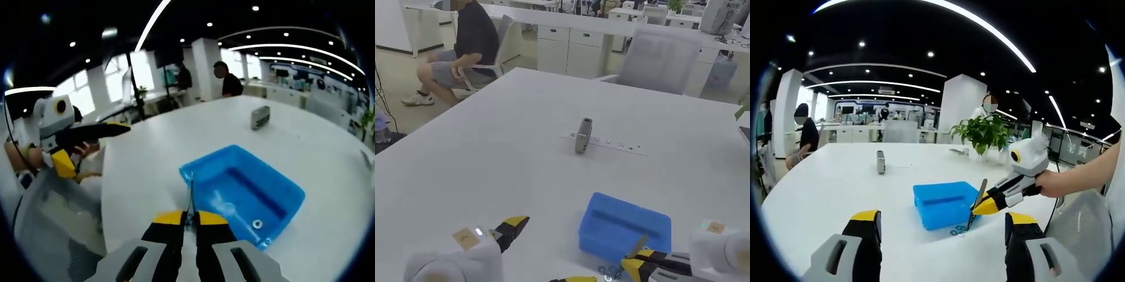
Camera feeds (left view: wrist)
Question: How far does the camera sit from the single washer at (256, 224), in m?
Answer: 0.139 m

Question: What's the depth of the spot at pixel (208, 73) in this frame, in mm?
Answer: 3157 mm

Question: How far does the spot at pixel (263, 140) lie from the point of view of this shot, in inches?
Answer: 12.9 in

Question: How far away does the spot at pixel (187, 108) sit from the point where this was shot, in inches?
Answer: 30.4 in

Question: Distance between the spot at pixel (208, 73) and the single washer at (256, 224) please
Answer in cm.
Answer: 385.9 cm

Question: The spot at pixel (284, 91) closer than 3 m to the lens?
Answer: Yes

